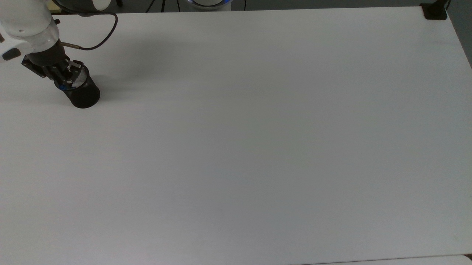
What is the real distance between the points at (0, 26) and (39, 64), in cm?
9.7
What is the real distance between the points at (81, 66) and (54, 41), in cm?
10.0
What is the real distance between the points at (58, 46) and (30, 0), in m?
0.137
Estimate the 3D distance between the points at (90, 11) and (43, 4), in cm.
9.2
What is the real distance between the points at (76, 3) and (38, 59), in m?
0.177
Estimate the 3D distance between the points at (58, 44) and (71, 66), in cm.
6.6
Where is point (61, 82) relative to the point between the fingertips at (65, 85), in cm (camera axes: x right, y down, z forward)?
-0.7, -0.8, -0.5
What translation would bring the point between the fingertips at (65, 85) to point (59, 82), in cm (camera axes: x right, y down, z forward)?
-0.7, -0.5, -1.3
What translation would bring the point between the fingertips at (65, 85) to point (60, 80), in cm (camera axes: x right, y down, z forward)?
-0.6, -1.0, -1.2
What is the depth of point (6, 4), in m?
0.540
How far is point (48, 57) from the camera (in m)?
0.683
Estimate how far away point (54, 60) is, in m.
0.699
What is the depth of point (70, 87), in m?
0.825
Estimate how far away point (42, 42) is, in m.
0.638
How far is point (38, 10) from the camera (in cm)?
59.0
